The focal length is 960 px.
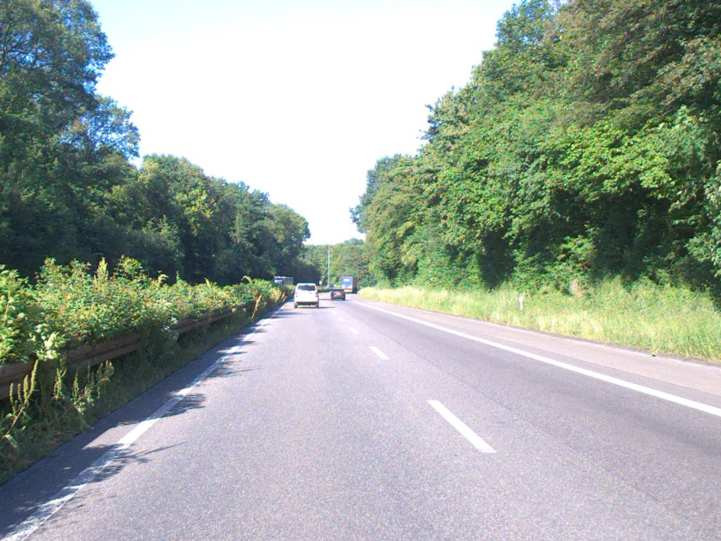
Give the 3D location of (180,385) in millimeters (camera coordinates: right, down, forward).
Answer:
(-2730, 1659, 14479)

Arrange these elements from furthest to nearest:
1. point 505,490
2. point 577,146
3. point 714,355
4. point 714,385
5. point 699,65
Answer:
point 577,146 > point 699,65 > point 714,355 > point 714,385 > point 505,490

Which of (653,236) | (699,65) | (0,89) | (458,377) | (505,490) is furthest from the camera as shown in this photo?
(0,89)

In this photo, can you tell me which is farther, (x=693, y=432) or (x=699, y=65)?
(x=699, y=65)

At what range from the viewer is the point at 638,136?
29.7 meters

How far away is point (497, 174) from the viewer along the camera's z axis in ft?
143

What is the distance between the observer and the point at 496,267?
63.0 metres

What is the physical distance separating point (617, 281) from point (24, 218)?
38089 mm

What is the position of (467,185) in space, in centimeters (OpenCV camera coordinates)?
(586, -438, 5274)

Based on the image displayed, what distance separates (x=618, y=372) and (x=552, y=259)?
3031cm

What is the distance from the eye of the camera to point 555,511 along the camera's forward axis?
658cm

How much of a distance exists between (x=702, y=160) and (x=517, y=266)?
2622 cm

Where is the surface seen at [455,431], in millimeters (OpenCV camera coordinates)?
(1018, 1636, 10238)

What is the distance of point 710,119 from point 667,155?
4.32m

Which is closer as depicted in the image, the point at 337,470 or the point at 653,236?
the point at 337,470

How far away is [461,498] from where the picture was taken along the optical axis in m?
7.03

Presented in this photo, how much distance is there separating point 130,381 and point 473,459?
23.1 feet

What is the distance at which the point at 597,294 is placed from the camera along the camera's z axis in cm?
3668

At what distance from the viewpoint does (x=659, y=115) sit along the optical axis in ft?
98.8

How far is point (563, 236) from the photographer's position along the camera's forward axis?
4494 cm

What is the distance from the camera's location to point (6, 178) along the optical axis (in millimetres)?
58602

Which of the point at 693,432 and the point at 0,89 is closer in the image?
the point at 693,432

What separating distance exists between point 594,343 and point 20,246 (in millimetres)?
42077
